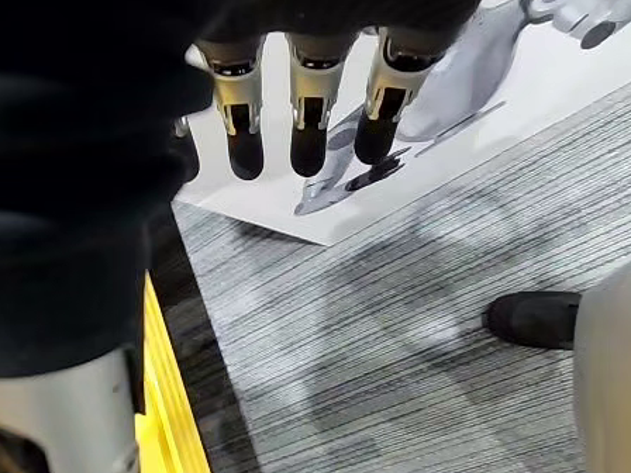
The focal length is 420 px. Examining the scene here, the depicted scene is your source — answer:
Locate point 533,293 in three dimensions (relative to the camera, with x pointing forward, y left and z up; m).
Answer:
(0.502, -0.246, -0.066)

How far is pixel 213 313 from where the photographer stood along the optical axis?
68.1cm

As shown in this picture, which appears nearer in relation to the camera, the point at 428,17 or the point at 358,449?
the point at 428,17

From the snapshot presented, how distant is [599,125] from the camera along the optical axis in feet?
1.650

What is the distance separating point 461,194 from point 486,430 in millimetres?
285

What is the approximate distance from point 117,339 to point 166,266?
709mm

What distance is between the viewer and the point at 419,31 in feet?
0.269

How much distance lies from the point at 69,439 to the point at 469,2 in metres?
0.096

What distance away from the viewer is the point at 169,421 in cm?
46.8

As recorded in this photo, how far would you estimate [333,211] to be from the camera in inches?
19.50

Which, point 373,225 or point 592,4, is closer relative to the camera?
point 592,4

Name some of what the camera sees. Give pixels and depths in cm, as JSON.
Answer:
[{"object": "printed white sheet", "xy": [476, 71], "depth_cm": 33.7}]

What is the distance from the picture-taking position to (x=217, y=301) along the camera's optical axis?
67.8 centimetres

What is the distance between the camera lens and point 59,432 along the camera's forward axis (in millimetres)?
60

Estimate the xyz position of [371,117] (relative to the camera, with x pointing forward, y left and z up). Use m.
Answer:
(0.148, -0.019, 0.041)

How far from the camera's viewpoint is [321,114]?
0.148 meters

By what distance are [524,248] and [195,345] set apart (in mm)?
508

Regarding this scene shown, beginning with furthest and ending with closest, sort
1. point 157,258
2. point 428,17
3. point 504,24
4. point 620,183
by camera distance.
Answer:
point 157,258, point 620,183, point 504,24, point 428,17
